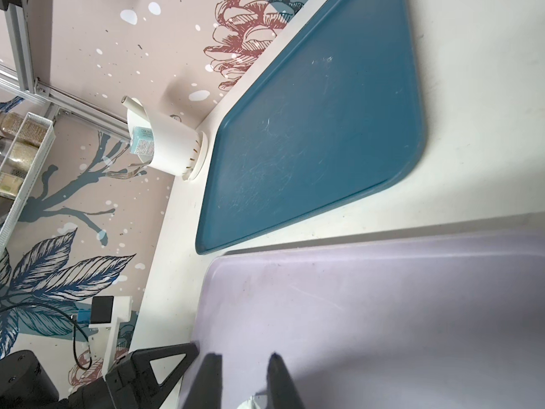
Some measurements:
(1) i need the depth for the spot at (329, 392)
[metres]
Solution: It's 0.209 metres away.
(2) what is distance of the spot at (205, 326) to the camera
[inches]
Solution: Roughly 15.0 inches.
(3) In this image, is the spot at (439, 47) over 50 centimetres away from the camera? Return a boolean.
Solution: false
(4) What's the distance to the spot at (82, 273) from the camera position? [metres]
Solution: The camera is 0.690 metres from the spot at (82, 273).
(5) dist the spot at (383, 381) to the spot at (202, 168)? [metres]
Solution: approx 0.523 metres
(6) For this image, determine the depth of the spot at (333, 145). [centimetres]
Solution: About 28.6 centimetres.
